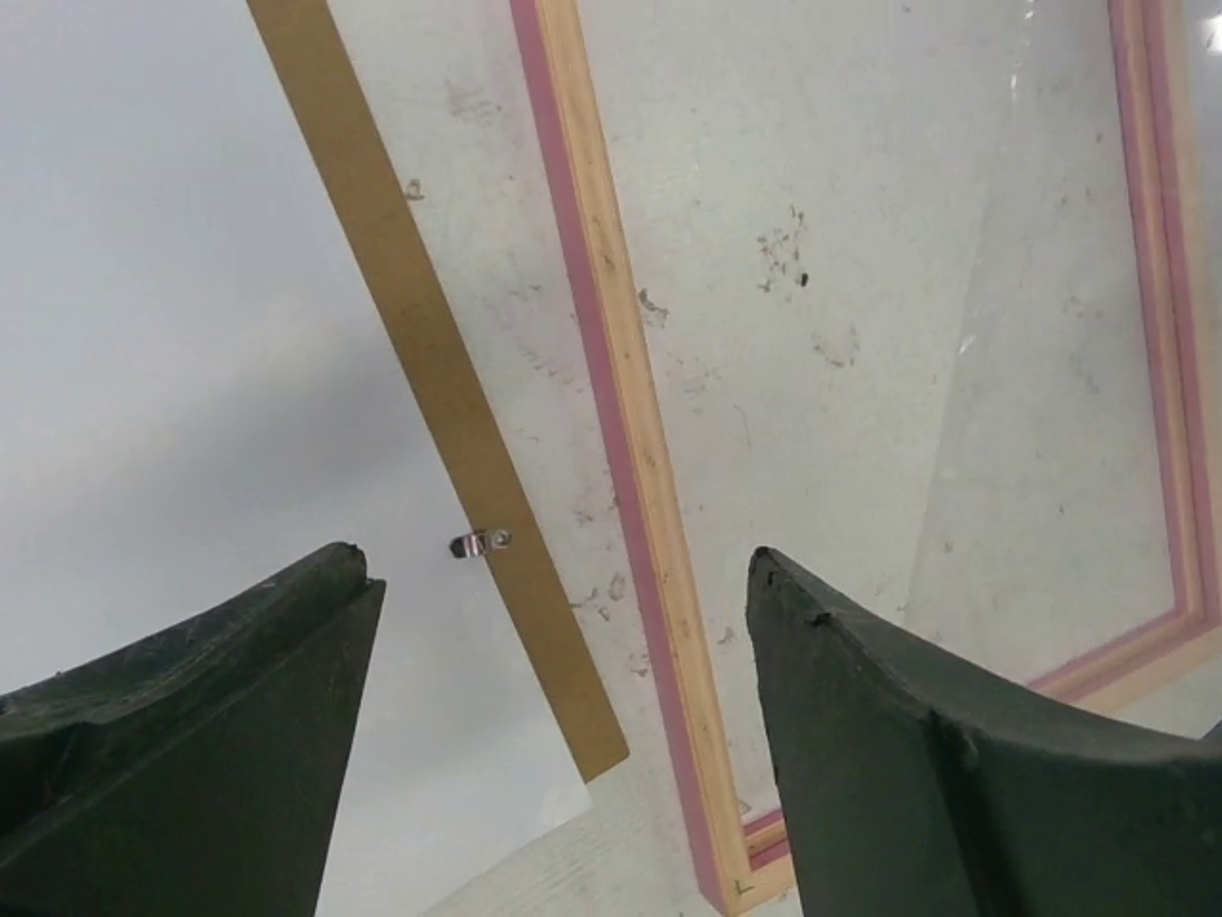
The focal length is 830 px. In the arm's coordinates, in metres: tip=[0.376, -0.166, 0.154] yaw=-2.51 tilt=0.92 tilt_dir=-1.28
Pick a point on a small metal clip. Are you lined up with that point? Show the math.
Small metal clip: at (480, 545)
Spot straight below the gripper: (400, 503)
Error right in the image ≈ 0.027 m
Error up in the image ≈ -0.016 m
Image right, in the arm's axes = (cos(yaw), sin(yaw)) = (cos(-2.51), sin(-2.51)) = (-0.807, -0.590)
Image up, in the arm's axes = (-sin(yaw), cos(yaw)) = (0.590, -0.807)
Move = error right * image right + error up * image up = 0.027 * (-0.807, -0.590) + (-0.016) * (0.590, -0.807) = (-0.031, -0.003) m
Goal = tip + move = (0.376, -0.166) + (-0.031, -0.003) = (0.345, -0.169) m
Length of the move = sqrt((-0.031)^2 + (-0.003)^2) = 0.031 m
Lined up (within 0.02 m)? 0.031 >= 0.02, so no
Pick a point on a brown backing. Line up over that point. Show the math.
Brown backing: at (428, 365)
Spot straight below the gripper: (400, 503)
Error right in the image ≈ 0.009 m
Error up in the image ≈ 0.047 m
Image right, in the arm's axes = (cos(yaw), sin(yaw)) = (cos(-2.51), sin(-2.51)) = (-0.807, -0.590)
Image up, in the arm's axes = (-sin(yaw), cos(yaw)) = (0.590, -0.807)
Move = error right * image right + error up * image up = 0.009 * (-0.807, -0.590) + 0.047 * (0.590, -0.807) = (0.020, -0.043) m
Goal = tip + move = (0.376, -0.166) + (0.020, -0.043) = (0.396, -0.209) m
Length of the move = sqrt(0.020^2 + (-0.043)^2) = 0.047 m
Lined up to begin with (within 0.02 m)? 0.047 >= 0.02, so no
